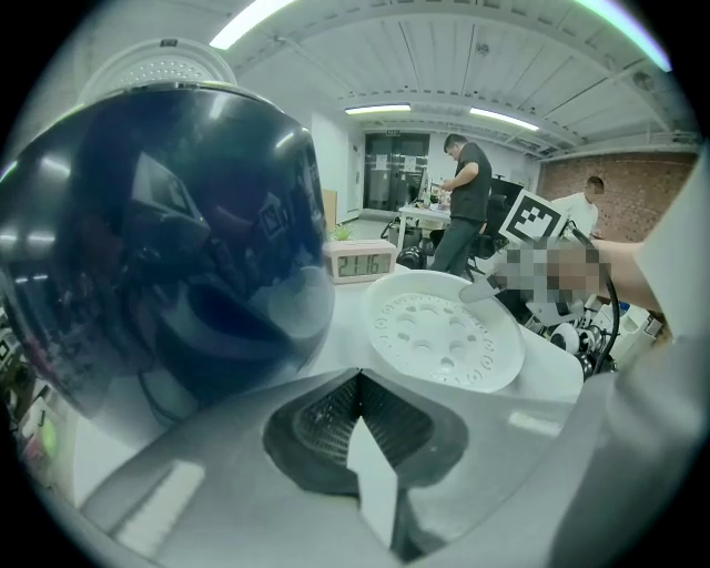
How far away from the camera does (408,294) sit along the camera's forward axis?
288mm

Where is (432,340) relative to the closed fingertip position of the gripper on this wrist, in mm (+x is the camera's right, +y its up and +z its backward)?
(95, -20, -103)

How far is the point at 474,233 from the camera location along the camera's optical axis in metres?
1.220

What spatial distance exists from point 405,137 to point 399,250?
13.677 ft

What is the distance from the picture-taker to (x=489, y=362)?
165 mm

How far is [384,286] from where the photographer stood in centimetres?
26.7

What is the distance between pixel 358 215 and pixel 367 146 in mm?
2114

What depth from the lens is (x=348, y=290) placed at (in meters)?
0.319

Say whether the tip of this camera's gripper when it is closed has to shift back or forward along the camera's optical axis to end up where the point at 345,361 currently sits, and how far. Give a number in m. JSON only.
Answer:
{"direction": "forward", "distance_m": 0.081}

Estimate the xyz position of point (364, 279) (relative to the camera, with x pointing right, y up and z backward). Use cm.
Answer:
(1.5, 1.6, -33.9)

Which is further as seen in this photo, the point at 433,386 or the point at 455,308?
the point at 455,308

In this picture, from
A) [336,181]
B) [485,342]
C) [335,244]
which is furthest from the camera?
[336,181]

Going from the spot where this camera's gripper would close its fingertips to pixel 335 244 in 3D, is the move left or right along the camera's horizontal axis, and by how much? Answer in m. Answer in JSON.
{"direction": "left", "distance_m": 0.050}

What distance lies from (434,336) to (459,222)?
1.366 m

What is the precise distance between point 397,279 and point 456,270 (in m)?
1.538

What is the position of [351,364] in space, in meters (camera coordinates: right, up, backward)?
(-0.007, -0.092, -0.187)

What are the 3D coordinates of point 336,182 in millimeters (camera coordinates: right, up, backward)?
(-461, 2386, -3455)

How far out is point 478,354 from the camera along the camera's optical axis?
0.183 metres

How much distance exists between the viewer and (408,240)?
178.1 cm

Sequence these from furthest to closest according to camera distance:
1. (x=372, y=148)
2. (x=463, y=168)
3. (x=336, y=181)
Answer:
(x=372, y=148)
(x=336, y=181)
(x=463, y=168)

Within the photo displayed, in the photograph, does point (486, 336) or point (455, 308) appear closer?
point (486, 336)

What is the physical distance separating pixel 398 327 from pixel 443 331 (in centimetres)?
6.6

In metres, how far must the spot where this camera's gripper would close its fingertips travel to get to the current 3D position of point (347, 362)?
0.090

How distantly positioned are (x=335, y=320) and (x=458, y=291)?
0.709 ft

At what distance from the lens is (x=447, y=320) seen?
0.788ft

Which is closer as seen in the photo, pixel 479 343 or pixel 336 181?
pixel 479 343

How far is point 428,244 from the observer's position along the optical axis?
2.473m
